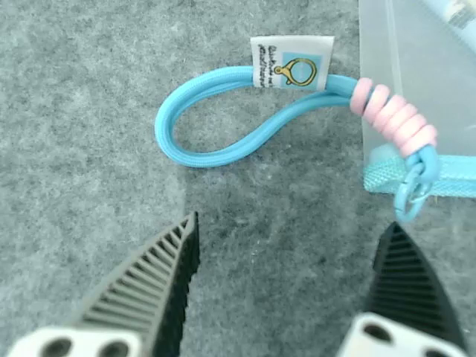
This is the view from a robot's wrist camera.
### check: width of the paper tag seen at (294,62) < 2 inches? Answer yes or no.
yes

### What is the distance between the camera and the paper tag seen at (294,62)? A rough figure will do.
The range from the camera to the paper tag seen at (294,62) is 11 centimeters.

